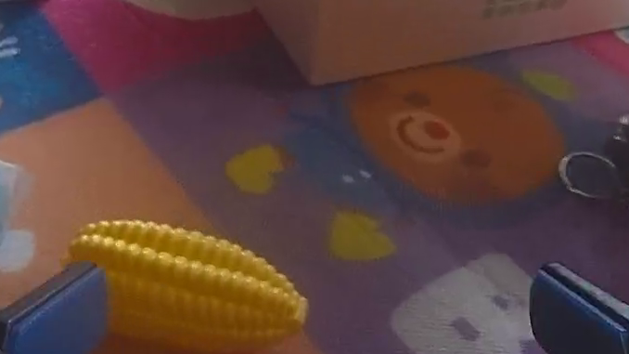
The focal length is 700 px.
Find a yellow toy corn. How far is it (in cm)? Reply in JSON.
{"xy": [192, 290], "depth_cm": 16.3}
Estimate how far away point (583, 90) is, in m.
0.291
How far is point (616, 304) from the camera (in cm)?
10.8
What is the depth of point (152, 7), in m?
0.327
